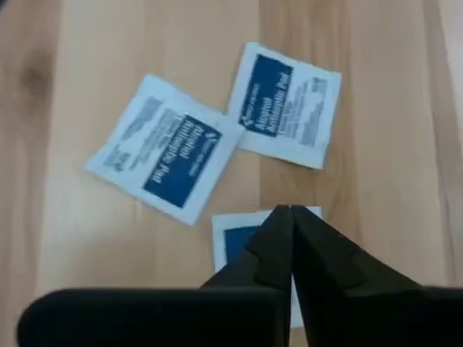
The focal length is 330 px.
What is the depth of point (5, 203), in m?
0.13
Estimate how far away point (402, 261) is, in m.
0.15
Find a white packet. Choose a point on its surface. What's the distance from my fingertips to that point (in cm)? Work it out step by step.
Where the fingertips would meet: pixel (292, 223), depth ≈ 11.0 cm
White packet: pixel (162, 158), depth ≈ 14.1 cm
Forward = object depth - fingertip depth = 14.1 - 11.0 = 3.1 cm
Right of the fingertips ≈ -5.2 cm
Down from the fingertips ≈ -2.2 cm
Straight-line distance = √(forward² + right² + down²) = √(3.1² + (-5.2)² + (-2.2)²) = 6.4 cm
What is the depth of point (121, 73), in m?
0.14
